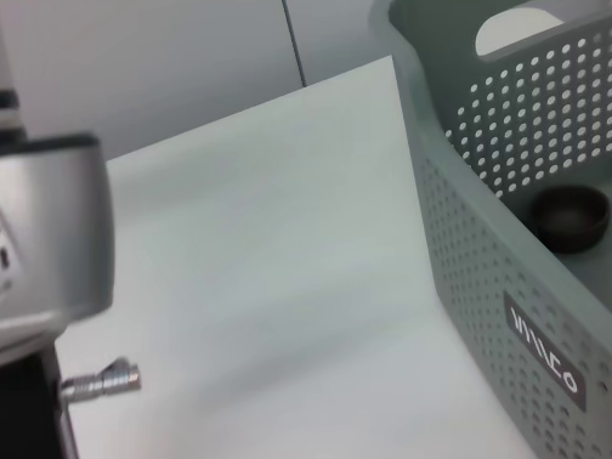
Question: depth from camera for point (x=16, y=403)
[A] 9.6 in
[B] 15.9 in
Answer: [A]

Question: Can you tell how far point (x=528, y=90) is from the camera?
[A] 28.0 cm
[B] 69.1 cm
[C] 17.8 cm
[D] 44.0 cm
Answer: [D]

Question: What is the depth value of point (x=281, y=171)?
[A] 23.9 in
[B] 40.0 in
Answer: [A]

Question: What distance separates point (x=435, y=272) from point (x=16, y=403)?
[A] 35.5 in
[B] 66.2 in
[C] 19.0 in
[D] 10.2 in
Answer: [D]

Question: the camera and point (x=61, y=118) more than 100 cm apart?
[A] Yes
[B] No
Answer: [B]

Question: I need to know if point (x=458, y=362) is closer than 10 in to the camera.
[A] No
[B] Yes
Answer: [A]

